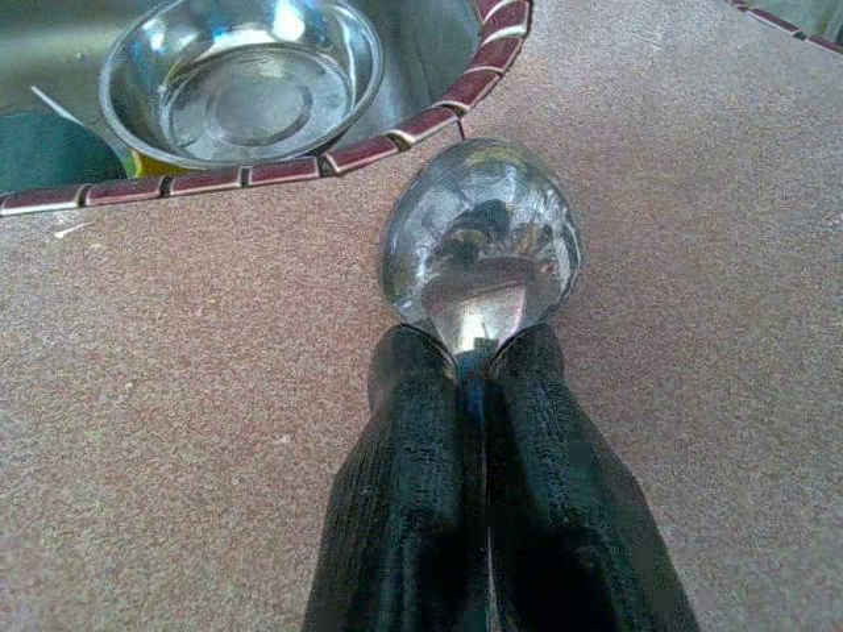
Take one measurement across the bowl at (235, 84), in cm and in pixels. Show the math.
True size ≈ 13.4 cm
Edges: (100, 84), (378, 84)
Size in the image = 378 - 100 = 278 px
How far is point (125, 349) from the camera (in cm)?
10.9
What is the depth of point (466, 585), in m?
0.064
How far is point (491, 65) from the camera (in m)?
0.158
